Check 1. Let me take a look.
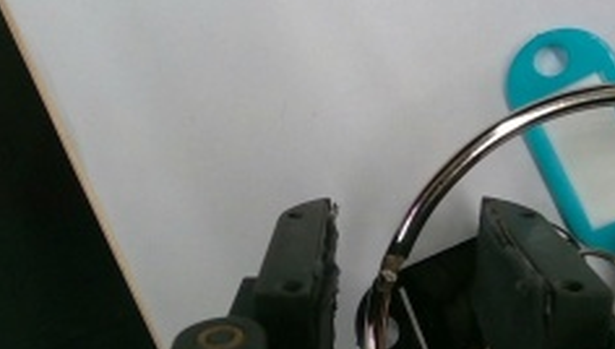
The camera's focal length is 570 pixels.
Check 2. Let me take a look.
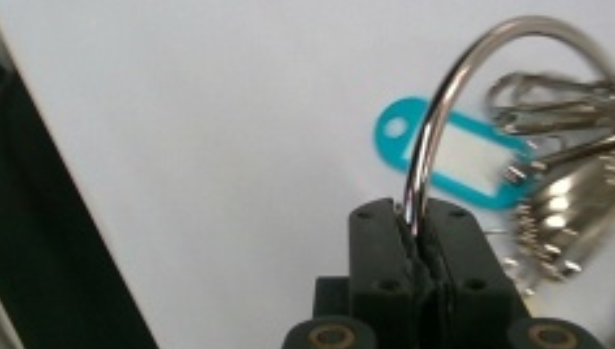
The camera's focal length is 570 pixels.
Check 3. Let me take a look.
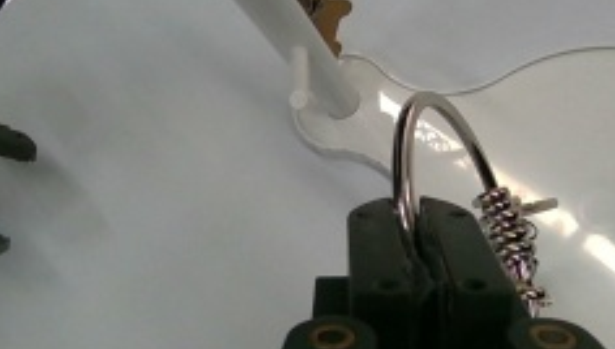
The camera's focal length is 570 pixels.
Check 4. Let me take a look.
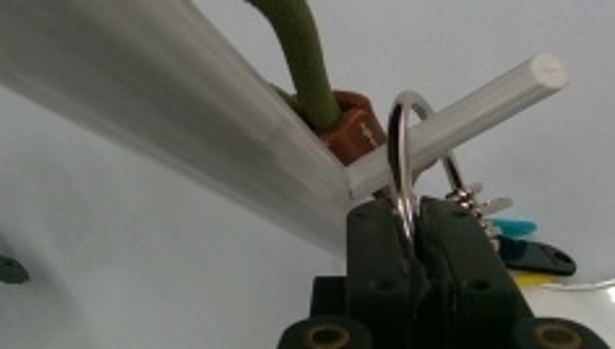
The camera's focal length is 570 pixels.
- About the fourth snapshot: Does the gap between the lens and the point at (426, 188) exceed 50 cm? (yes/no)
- no
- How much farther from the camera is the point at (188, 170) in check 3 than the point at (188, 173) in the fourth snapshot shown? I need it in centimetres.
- 27 cm
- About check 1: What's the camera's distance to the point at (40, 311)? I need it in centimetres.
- 24 cm
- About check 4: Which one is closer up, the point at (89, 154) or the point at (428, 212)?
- the point at (428, 212)
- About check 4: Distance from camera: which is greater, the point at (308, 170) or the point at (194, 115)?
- the point at (308, 170)
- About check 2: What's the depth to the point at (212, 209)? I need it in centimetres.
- 19 cm
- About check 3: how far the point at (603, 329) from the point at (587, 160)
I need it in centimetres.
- 8 cm
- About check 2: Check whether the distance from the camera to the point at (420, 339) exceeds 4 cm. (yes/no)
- yes
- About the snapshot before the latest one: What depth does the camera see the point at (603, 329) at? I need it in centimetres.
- 24 cm
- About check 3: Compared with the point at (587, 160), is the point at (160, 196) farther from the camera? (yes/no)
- yes
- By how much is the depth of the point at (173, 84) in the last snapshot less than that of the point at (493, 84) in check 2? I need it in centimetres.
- 9 cm
